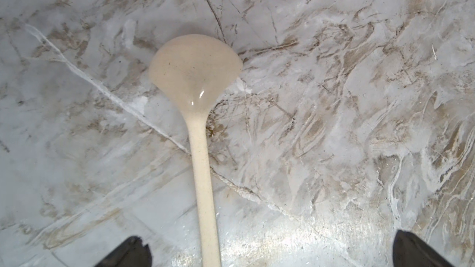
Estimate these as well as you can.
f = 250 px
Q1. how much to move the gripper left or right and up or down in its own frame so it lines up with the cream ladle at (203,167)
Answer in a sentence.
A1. Move 65 millimeters to the left and 68 millimeters down.

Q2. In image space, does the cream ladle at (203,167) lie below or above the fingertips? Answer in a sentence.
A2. The cream ladle at (203,167) appears above the fingertips in the picture.

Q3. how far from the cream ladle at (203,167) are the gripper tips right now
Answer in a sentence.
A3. It's 157 millimeters.

